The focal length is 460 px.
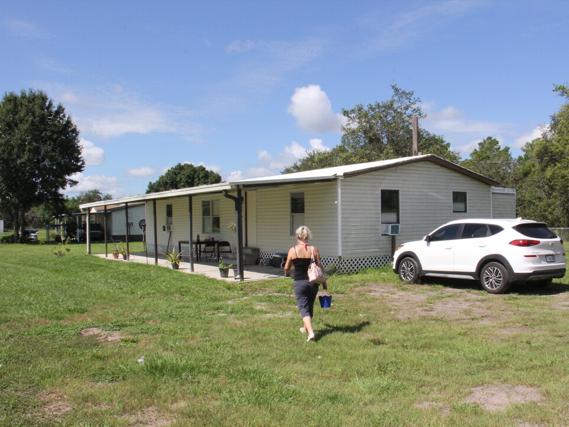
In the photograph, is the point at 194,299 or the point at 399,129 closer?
the point at 194,299

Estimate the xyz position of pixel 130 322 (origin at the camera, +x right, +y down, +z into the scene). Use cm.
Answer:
(-233, 164, 704)

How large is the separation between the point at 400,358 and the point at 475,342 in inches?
46.6

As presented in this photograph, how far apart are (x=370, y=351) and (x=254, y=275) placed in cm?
789

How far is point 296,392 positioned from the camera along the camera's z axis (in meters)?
4.06

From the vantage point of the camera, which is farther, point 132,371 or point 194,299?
point 194,299

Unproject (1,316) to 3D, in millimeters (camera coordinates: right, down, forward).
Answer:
(-4446, 1617, 7373)

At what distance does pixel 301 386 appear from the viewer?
4204 mm

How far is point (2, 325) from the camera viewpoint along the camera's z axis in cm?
680

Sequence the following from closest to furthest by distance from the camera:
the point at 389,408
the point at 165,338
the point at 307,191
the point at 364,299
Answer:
the point at 389,408 → the point at 165,338 → the point at 364,299 → the point at 307,191

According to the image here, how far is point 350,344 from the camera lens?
556 centimetres

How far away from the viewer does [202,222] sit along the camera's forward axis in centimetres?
1925

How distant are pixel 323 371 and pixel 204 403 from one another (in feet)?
4.27

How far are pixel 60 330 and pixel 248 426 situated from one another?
165 inches

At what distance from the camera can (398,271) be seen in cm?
1129

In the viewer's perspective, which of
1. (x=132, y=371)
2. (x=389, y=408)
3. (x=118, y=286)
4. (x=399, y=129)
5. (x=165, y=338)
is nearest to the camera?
(x=389, y=408)

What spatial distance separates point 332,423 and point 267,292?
6.55 m

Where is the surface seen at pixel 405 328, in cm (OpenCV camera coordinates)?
(166, 158, 629)

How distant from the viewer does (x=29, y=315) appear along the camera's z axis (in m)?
7.42

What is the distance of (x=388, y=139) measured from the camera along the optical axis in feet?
118

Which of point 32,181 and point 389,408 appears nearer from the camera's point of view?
point 389,408

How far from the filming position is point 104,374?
4620 mm

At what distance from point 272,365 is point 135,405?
1.49 m
